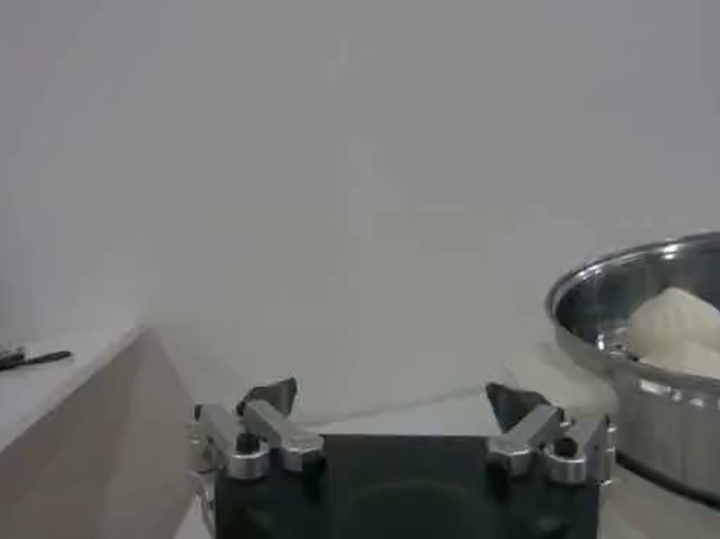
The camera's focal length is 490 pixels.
[request] What is the depth value of the spot at pixel column 217, row 40 in mm? Format: JSON
[reply] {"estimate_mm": 595}
[request] What is the depth value of the spot at pixel column 336, row 254 in mm? Format: JSON
[reply] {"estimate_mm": 655}
[request] What is the depth value of the spot at pixel column 607, row 321 in mm? Format: JSON
[reply] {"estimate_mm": 424}
[request] What is the depth value of the spot at pixel column 19, row 28 in mm? Format: JSON
[reply] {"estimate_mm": 597}
[request] What is the depth value of the spot at pixel column 673, row 431 in mm? Format: JSON
[reply] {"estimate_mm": 249}
[request] What is the depth value of the spot at pixel column 162, row 479 in mm? Format: JSON
[reply] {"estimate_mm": 757}
[request] How far off is the spot at pixel column 713, row 280 from whoever took this picture in mm? Format: JSON
[reply] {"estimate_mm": 423}
[request] Distance between the spot at pixel column 162, row 479 and the spot at pixel column 19, row 28 please
Use mm. Format: JSON
[reply] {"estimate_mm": 653}
